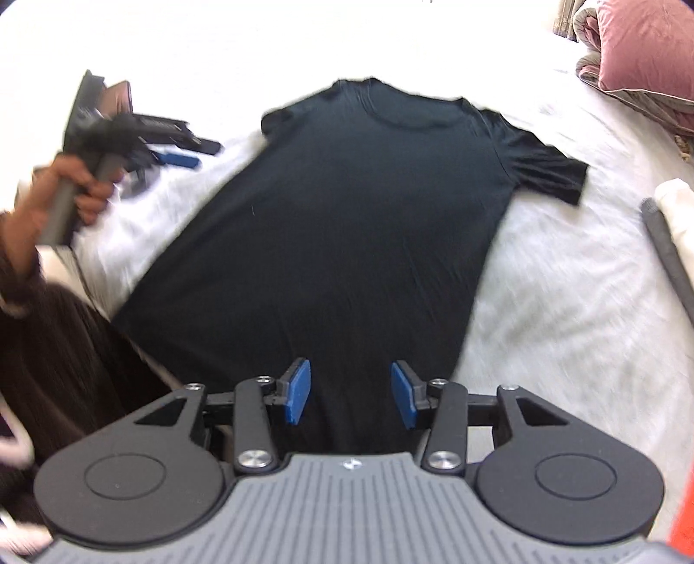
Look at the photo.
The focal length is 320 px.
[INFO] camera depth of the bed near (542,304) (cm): 26.7
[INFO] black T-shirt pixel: (347,226)
